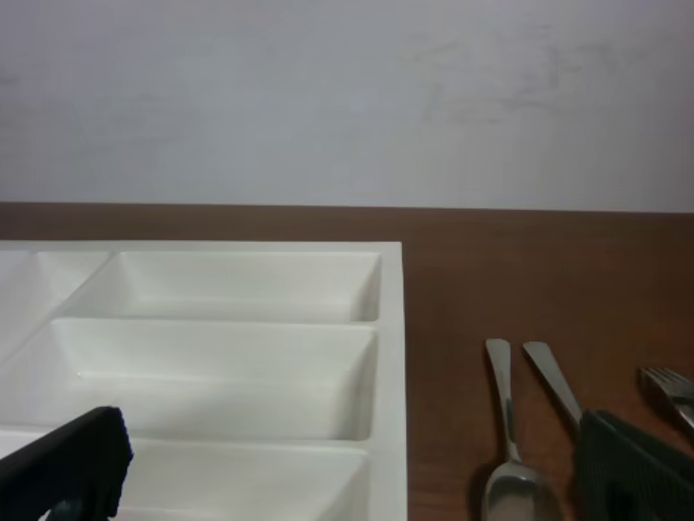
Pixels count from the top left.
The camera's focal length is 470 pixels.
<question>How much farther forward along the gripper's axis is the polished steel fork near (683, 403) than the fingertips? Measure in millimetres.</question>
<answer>about 166 mm</answer>
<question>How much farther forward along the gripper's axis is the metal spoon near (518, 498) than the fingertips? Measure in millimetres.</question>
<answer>about 109 mm</answer>
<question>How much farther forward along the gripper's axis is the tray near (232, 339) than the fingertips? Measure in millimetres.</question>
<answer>about 208 mm</answer>
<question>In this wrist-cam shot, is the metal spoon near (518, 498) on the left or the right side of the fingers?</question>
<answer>right</answer>
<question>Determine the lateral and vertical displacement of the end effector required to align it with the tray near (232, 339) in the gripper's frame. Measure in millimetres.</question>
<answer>left: 82 mm and down: 120 mm</answer>
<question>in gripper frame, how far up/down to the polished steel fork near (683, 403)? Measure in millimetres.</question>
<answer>down: 140 mm</answer>
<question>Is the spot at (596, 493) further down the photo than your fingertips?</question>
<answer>yes</answer>
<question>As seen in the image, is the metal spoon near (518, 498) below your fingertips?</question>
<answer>yes</answer>
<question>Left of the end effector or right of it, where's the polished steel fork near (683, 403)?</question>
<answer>right</answer>
